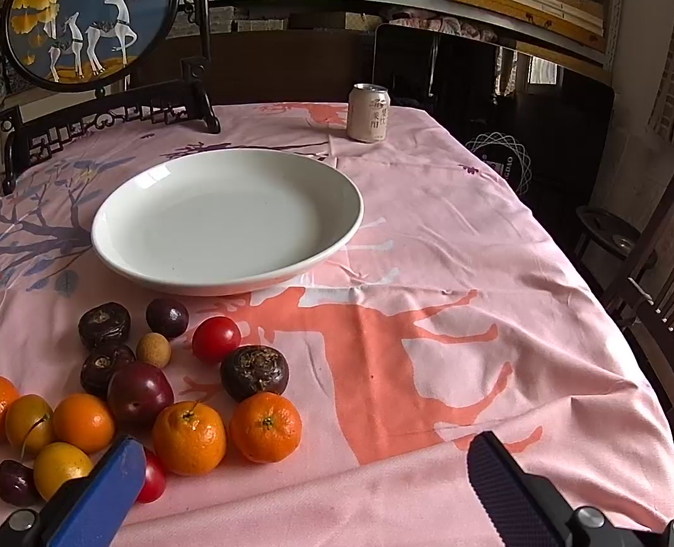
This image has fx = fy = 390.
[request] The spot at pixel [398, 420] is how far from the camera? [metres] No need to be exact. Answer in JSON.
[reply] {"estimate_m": 0.22}
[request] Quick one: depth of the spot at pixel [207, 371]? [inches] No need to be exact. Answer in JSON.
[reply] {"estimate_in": 9}
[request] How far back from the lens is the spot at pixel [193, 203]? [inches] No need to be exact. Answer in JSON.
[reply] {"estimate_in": 15}
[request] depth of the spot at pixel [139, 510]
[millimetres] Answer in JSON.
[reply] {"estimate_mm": 155}
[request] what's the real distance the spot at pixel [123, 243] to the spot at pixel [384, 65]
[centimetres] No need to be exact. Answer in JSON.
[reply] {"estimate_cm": 112}
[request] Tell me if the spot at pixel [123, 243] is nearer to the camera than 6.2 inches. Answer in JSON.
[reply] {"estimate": false}
